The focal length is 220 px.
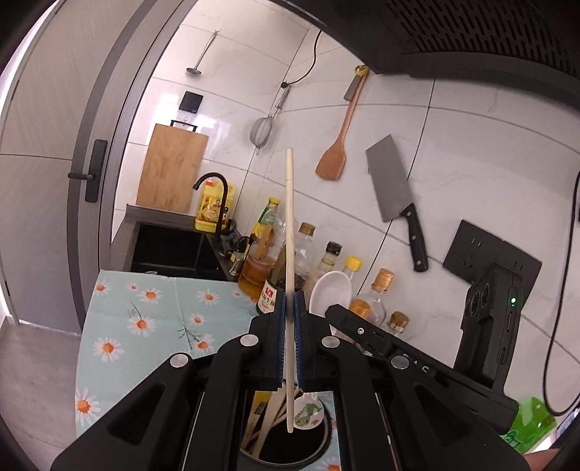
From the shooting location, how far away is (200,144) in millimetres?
859

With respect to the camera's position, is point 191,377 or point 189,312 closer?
point 191,377

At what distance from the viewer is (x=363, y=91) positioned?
502 millimetres

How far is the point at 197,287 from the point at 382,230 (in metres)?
0.486

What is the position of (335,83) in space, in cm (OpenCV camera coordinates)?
(14.8, -52.9, 60.2)

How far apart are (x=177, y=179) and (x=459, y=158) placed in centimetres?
99.2

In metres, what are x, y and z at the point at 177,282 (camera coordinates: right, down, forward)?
(-0.310, 0.109, 0.550)

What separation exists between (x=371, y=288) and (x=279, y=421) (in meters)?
0.278

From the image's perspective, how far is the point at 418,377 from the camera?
0.183 feet

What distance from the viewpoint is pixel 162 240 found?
2.860 feet

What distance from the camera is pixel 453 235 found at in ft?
1.026

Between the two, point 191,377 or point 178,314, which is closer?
point 191,377

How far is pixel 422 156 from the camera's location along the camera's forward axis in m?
0.369

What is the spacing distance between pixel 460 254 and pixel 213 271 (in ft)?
2.555

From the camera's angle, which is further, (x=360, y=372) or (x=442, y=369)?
(x=442, y=369)

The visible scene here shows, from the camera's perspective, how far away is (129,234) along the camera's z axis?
66.1cm

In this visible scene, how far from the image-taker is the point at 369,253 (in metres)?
0.457

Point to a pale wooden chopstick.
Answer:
[289,217]
